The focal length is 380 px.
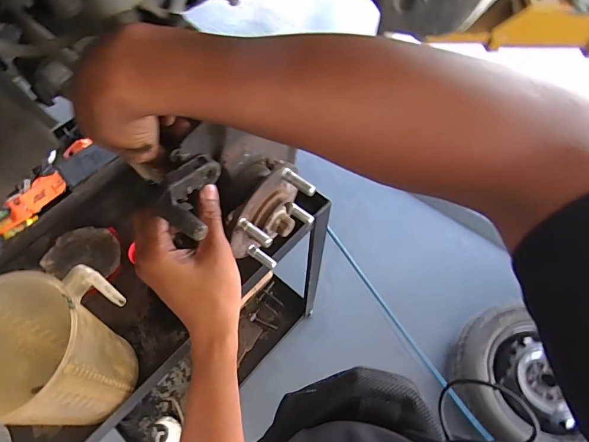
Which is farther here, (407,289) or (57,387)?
(407,289)

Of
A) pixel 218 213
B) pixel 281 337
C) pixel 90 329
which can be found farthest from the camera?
pixel 281 337

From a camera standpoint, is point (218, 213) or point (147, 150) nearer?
point (147, 150)

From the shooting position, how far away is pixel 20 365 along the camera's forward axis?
580 mm

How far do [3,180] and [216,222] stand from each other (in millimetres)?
307

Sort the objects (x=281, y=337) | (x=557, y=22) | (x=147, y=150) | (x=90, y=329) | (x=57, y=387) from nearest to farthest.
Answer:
(x=147, y=150)
(x=57, y=387)
(x=90, y=329)
(x=557, y=22)
(x=281, y=337)

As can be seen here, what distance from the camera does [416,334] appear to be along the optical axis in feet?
4.985

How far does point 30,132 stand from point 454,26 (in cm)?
54.2

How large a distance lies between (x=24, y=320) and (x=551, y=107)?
0.722 metres

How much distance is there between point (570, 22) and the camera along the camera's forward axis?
0.683m

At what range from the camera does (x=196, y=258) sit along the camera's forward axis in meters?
0.327

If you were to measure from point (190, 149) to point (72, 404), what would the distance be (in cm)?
42.2

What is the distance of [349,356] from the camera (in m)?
1.521

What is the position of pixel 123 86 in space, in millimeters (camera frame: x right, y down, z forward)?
(-104, -80, 224)

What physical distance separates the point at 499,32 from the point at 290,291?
108.5 cm

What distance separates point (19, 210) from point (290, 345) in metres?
1.381

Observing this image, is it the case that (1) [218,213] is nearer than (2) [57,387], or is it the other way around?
(1) [218,213]

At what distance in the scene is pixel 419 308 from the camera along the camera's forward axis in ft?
4.926

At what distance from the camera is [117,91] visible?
22.5 cm

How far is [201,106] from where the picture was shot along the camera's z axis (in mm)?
228

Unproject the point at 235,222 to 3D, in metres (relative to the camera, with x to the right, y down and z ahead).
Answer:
(-0.061, 0.002, 0.371)

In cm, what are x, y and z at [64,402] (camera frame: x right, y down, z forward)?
(-31.5, 24.8, 47.8)

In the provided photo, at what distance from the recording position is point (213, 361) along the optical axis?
32.1 centimetres
